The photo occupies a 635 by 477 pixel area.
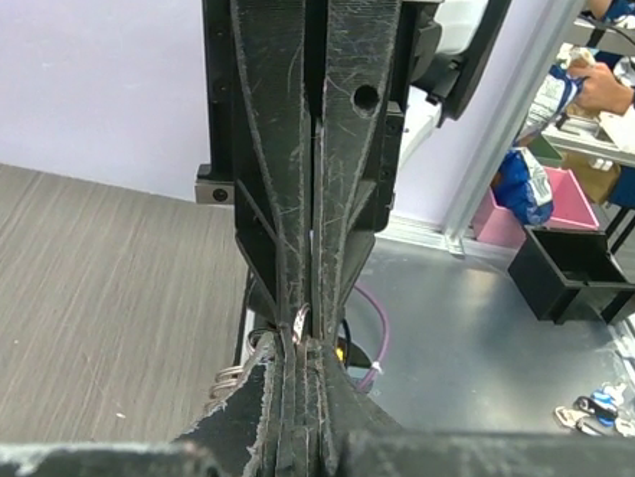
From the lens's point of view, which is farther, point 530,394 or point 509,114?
point 509,114

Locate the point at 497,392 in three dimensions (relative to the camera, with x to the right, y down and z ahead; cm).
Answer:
(20.9, 17.9, 64.6)

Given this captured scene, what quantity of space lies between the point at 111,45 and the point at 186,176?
192 millimetres

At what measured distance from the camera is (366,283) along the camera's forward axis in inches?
29.25

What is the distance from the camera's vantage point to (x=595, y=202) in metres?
1.401

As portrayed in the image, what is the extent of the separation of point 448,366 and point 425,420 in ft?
0.295

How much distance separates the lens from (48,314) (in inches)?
22.89

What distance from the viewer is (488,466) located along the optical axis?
0.108ft

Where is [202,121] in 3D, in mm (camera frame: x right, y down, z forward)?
(-152, -153, 756)

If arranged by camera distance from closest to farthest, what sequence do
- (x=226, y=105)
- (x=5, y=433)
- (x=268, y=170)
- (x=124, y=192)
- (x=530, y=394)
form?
(x=268, y=170) → (x=226, y=105) → (x=5, y=433) → (x=530, y=394) → (x=124, y=192)

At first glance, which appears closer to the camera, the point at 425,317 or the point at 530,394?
the point at 530,394

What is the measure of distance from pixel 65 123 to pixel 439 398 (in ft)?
1.940

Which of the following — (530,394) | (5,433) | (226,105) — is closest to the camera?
(226,105)

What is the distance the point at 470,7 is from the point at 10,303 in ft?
1.705

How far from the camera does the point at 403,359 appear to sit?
2.138 ft

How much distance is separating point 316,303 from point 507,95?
665 mm

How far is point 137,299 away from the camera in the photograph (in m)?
0.629

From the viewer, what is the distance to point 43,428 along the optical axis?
48.4 cm

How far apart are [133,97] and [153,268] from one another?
231 millimetres

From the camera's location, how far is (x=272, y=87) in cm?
17.0

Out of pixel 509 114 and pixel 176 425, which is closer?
pixel 176 425

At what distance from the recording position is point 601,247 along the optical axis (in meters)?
0.837

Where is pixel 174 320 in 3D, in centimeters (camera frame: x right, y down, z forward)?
(-15.8, 9.1, 61.8)
